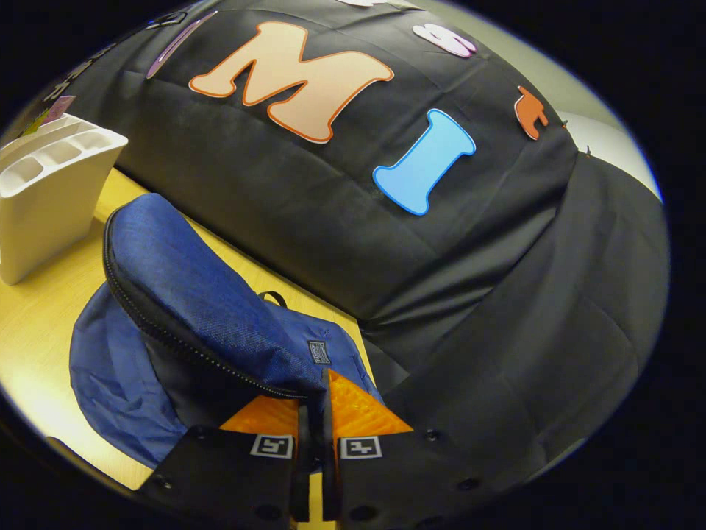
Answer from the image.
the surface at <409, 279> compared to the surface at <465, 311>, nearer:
The surface at <409, 279>
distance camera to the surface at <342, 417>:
8.9cm
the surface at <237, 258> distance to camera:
47.4cm
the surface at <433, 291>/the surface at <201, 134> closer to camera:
The surface at <201, 134>
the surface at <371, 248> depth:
53.2cm
